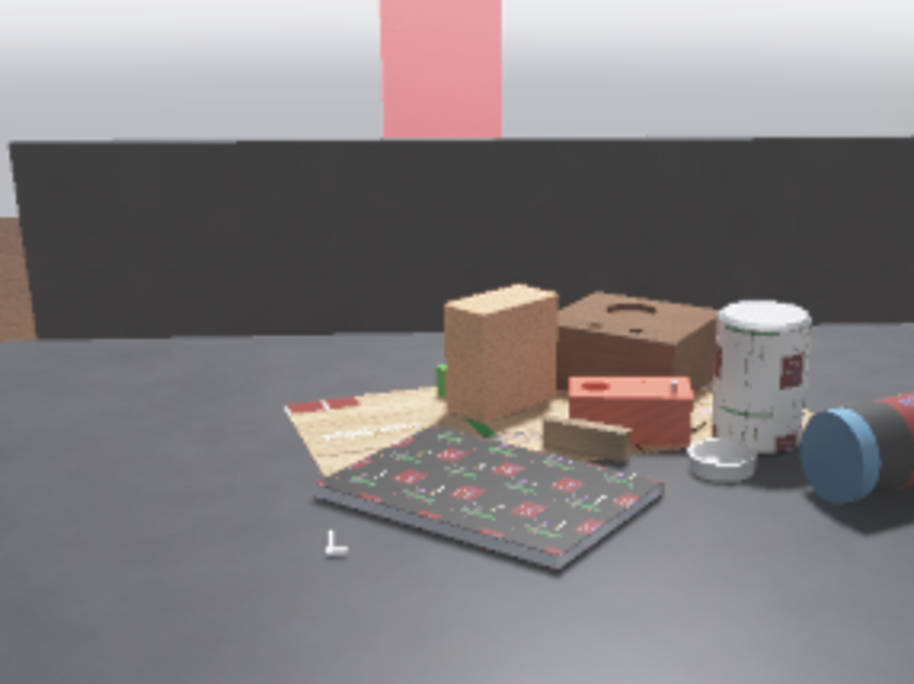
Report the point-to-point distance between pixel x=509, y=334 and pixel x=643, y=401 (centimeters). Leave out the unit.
13.5
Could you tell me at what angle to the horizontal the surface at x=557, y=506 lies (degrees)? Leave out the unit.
0
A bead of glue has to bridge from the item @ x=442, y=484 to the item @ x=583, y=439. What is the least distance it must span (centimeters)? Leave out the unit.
3.2
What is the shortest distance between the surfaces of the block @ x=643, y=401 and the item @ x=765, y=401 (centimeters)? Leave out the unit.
1.7
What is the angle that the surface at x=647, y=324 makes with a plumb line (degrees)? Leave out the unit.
85
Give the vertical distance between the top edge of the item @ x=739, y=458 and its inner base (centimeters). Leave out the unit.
1.2
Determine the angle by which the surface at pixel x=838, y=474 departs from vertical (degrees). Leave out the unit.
0
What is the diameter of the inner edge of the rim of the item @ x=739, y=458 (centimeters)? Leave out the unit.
4.9
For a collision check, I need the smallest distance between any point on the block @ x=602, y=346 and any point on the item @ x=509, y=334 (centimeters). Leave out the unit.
1.3
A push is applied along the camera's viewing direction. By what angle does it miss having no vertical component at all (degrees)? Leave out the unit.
17
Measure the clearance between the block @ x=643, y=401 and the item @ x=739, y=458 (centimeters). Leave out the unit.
2.5
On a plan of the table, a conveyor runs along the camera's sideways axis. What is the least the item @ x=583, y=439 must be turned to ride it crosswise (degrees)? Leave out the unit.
60
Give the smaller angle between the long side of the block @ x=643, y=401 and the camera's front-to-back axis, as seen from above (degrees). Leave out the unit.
85
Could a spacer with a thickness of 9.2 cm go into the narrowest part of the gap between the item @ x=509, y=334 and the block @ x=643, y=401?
No
